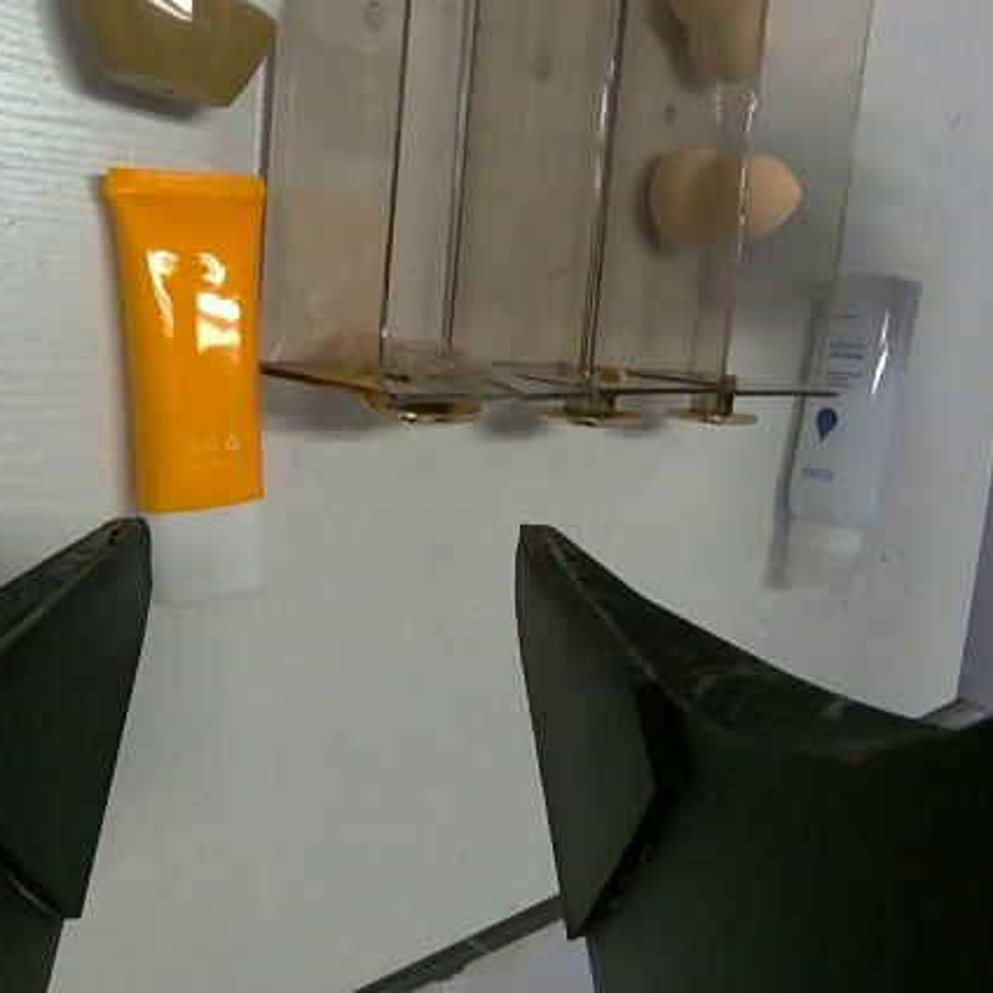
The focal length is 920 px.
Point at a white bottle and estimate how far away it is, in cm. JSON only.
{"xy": [844, 429], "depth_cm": 46.3}
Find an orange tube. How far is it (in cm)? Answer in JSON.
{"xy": [188, 230], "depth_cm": 24.2}
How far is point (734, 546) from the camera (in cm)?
46.6
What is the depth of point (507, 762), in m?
0.375
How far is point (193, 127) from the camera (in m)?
0.251
